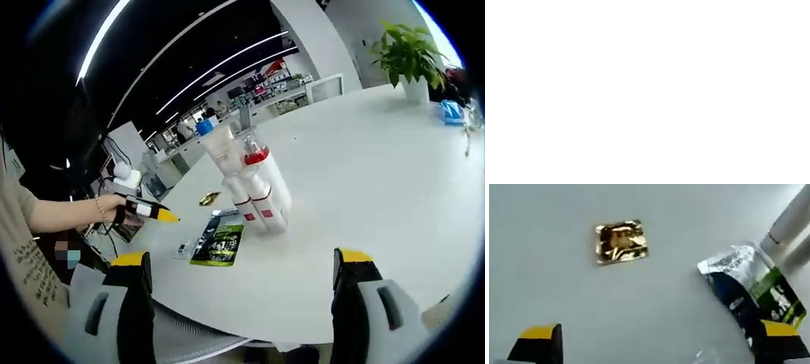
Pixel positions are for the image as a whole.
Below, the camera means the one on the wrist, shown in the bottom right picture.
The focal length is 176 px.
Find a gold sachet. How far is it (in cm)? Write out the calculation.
Location: (621, 242)
Endpoints: (595, 245), (645, 238)
Apparent size = sqrt((645 - 595)^2 + (245 - 238)^2) = 50 px
Real size ≈ 6.4 cm
Depth = focal length * real size / apparent size = 176 * 6.4 / 50 = 22.5 cm
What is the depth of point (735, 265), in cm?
21.4
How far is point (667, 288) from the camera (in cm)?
19.2
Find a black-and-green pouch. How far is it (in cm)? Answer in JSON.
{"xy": [755, 287], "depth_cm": 19.6}
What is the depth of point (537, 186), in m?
0.28
